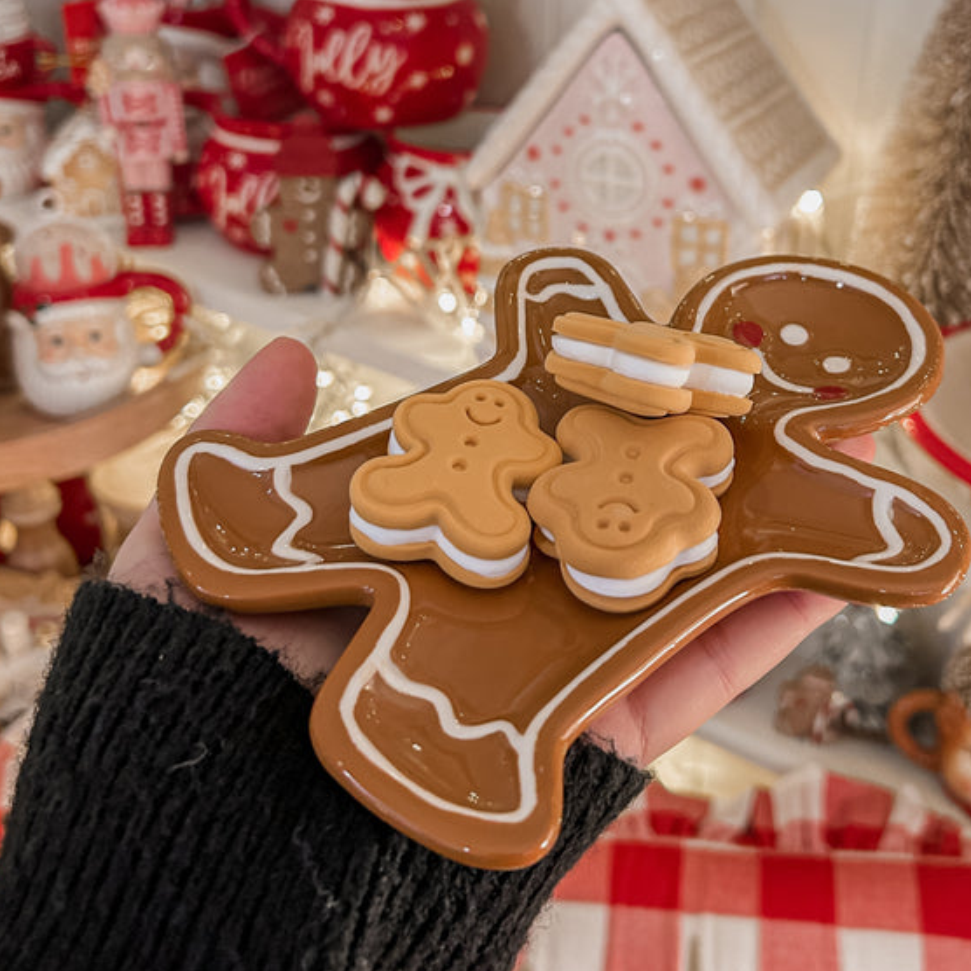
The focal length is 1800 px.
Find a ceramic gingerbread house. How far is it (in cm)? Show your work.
Position in the image: (654, 138)
Endpoints: (482, 236), (783, 65)
Size in the image = sqrt((783 - 482)^2 + (236 - 65)^2) = 346 px
Physical size ≈ 16.7 cm
Distance = focal length * physical size / size in the image = 1800 * 16.7 / 346 = 86.9 cm
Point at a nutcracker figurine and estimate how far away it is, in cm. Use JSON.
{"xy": [140, 110], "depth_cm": 104.7}
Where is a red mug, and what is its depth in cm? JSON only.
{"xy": [367, 34], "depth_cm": 95.4}
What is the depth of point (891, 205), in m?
0.855
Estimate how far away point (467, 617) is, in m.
0.584
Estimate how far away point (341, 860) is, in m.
0.572
